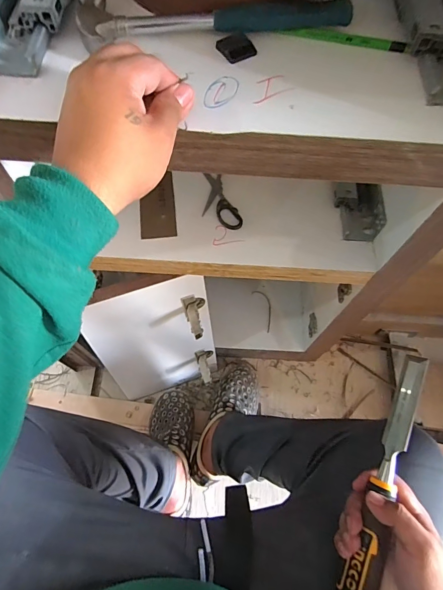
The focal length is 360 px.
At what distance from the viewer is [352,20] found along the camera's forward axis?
34.7 centimetres

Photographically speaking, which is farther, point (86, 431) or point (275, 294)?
point (275, 294)

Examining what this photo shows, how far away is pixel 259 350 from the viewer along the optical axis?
0.88 meters

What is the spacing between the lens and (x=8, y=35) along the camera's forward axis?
328mm

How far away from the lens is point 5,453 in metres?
0.25

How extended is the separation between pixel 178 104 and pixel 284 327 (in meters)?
0.69

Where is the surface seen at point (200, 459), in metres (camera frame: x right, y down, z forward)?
(-0.044, 0.346, 0.758)

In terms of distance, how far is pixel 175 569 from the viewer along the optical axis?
391mm

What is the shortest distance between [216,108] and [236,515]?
17.26 inches

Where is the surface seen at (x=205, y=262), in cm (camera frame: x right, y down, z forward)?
(-2.2, -4.4, 49.8)

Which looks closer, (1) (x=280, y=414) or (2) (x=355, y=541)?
(2) (x=355, y=541)

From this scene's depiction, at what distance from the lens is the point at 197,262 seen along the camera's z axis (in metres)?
0.50

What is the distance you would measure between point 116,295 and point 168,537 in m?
0.35

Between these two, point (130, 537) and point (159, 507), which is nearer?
point (130, 537)

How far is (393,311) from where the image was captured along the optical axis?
84.7 centimetres

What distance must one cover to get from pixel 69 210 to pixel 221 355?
0.74 metres

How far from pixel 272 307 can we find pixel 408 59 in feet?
2.05

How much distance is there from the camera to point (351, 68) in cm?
33.4

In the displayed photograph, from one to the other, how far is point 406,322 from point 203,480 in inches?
24.20

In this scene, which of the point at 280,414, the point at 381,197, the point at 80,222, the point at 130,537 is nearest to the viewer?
the point at 80,222

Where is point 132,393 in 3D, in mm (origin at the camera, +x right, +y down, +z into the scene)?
(-208, 228, 839)

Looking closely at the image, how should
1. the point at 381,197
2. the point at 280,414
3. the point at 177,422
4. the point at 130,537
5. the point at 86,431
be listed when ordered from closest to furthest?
the point at 130,537 → the point at 381,197 → the point at 86,431 → the point at 177,422 → the point at 280,414

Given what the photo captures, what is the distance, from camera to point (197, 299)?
0.67 meters
